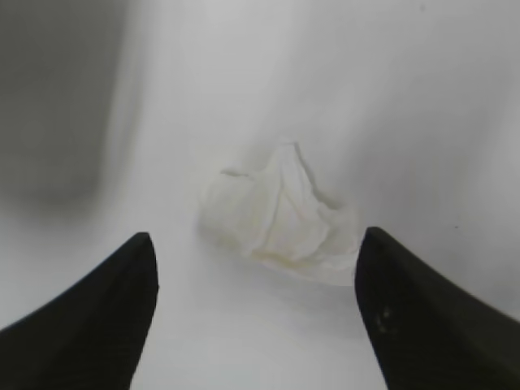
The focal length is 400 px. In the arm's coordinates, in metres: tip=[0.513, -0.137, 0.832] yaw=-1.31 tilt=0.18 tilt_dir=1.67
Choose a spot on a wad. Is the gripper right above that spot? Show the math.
Wad: at (281, 215)
Where the gripper would land: (275, 199)
Error right in the image ≈ 0.002 m
Error up in the image ≈ -0.007 m
Image right, in the arm's axes = (cos(yaw), sin(yaw)) = (cos(-1.31), sin(-1.31)) = (0.258, -0.966)
Image up, in the arm's axes = (-sin(yaw), cos(yaw)) = (0.966, 0.258)
Move = error right · image right + error up · image up = 0.002 · (0.258, -0.966) + (-0.007) · (0.966, 0.258) = (-0.006, -0.004) m
Target = tip + move = (0.513, -0.137) + (-0.006, -0.004) = (0.507, -0.141) m
Distance to move = √((-0.006)² + (-0.004)²) = 0.007 m
Lined up (within 0.02 m)? 0.007 < 0.02, so yes
